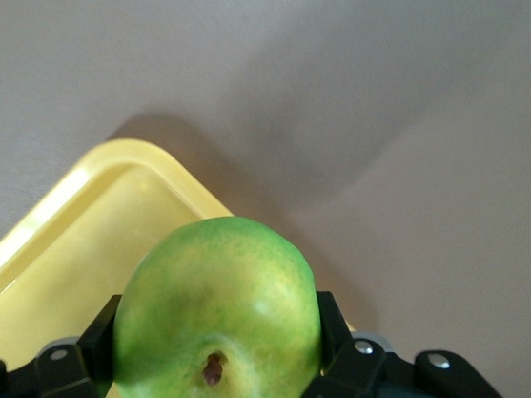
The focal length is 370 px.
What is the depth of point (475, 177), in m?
0.27
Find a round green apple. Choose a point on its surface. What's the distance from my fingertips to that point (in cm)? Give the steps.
Where the fingertips would meet: at (222, 304), depth ≈ 16.4 cm
Round green apple: at (218, 317), depth ≈ 11.5 cm
Forward = object depth − fingertip depth = 11.5 − 16.4 = -4.9 cm
Right of the fingertips ≈ 0.2 cm
Down from the fingertips ≈ -1.4 cm
Distance = √(forward² + right² + down²) = √((-4.9)² + 0.2² + (-1.4)²) = 5.1 cm
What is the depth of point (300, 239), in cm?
26.9
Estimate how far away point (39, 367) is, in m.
0.10
